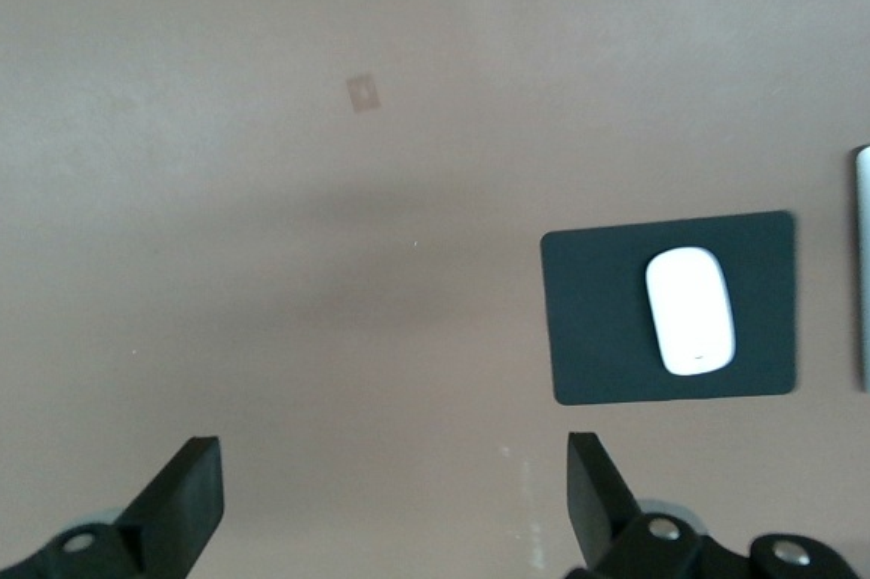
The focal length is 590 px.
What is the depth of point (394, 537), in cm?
58.4
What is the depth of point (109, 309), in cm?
56.9
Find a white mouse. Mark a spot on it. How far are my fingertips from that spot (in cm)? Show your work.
Where the fingertips would meet: pixel (397, 444), depth ≈ 16.4 cm
White mouse: pixel (689, 300), depth ≈ 47.5 cm
Forward = object depth - fingertip depth = 47.5 - 16.4 = 31.1 cm
Right of the fingertips ≈ 21.9 cm
Down from the fingertips ≈ 0.1 cm
Distance = sqrt(forward^2 + right^2 + down^2) = sqrt(31.1^2 + 21.9^2 + 0.1^2) = 38.0 cm
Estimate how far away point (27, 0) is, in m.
0.510
